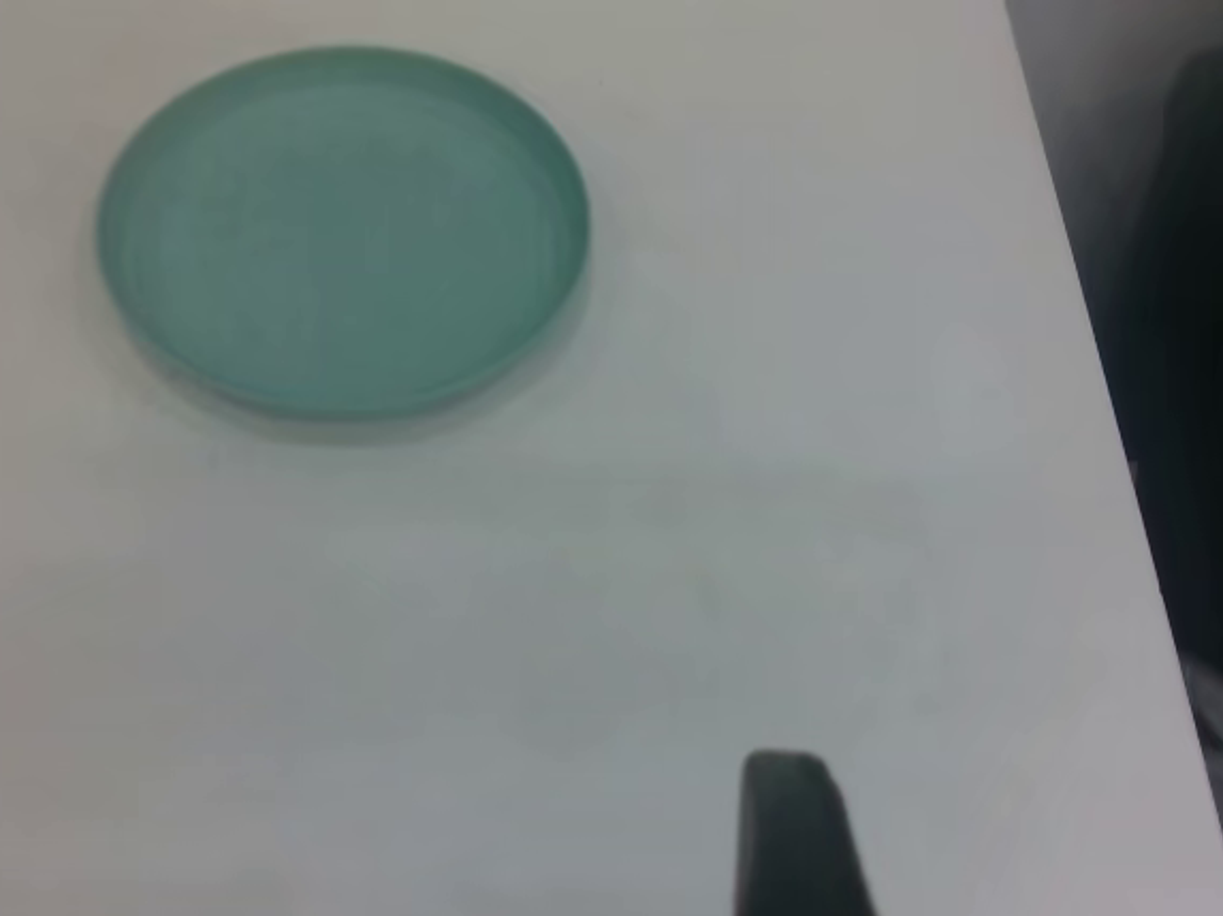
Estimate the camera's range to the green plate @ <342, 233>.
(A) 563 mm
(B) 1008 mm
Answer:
(A)
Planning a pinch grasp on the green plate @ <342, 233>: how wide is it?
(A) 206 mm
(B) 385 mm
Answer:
(A)
